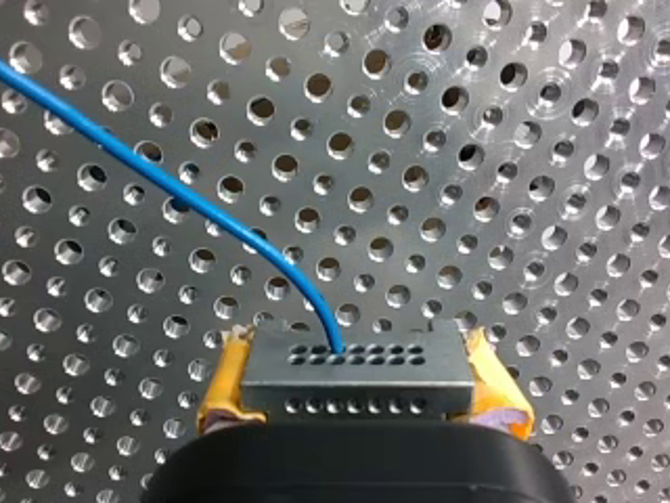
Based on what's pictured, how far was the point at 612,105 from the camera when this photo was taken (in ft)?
0.700

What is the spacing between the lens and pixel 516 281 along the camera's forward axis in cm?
23.4

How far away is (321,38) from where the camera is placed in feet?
0.655

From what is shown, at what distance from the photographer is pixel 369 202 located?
0.224 meters

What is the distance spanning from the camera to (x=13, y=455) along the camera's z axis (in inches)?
9.75

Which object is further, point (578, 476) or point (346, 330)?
point (578, 476)

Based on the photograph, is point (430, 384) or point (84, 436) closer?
point (430, 384)

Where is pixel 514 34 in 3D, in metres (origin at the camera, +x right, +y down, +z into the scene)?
(0.057, -0.069, 0.203)

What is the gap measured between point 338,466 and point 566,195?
0.568 ft

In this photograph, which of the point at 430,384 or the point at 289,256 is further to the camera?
the point at 289,256

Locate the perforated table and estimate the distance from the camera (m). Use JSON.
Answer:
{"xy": [608, 210], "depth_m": 0.234}

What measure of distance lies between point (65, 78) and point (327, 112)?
0.270 ft

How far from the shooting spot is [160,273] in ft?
0.737

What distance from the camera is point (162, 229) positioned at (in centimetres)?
21.8

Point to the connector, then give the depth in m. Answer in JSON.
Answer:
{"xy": [359, 378], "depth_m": 0.107}

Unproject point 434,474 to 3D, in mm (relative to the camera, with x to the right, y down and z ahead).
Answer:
(12, 27, 76)

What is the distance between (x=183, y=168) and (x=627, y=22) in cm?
15.2

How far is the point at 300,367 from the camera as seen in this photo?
4.34 inches

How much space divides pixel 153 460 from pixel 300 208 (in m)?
0.121
